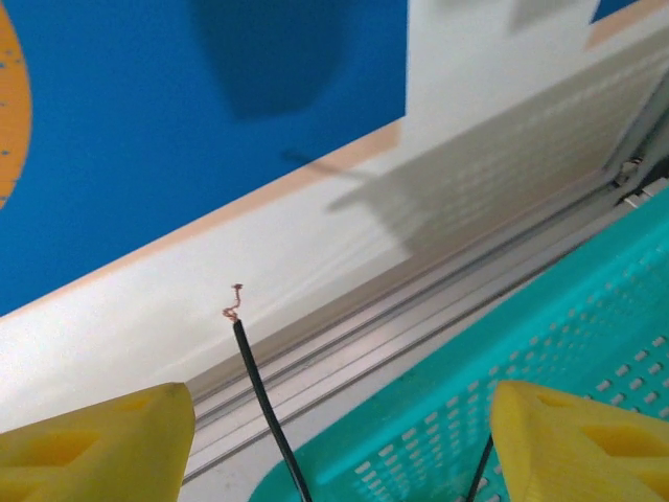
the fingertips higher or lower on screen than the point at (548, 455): Higher
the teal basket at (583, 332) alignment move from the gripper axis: Right: 0.118 meters / down: 0.048 meters
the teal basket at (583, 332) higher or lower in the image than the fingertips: Higher
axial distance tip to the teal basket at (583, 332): 0.092 meters
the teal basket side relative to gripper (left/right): Right
